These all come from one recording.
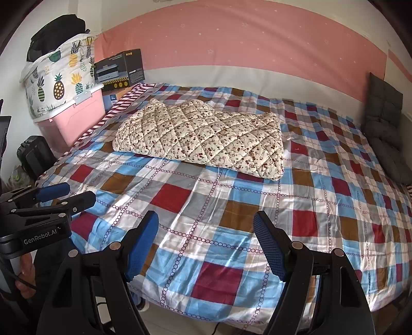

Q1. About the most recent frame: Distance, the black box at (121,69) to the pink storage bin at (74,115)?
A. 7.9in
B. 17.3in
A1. B. 17.3in

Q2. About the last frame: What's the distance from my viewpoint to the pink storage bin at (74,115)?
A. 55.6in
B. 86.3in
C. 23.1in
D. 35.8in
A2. C. 23.1in

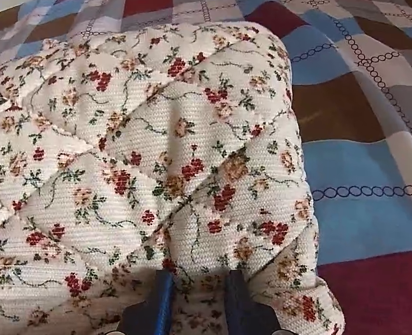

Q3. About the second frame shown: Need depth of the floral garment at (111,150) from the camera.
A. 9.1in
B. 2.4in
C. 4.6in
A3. C. 4.6in

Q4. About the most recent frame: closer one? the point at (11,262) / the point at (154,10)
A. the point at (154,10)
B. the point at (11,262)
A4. B. the point at (11,262)

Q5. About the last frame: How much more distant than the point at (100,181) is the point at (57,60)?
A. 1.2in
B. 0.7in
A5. A. 1.2in

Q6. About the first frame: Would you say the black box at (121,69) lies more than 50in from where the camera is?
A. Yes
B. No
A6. B. No

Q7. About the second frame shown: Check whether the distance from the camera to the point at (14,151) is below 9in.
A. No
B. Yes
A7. B. Yes

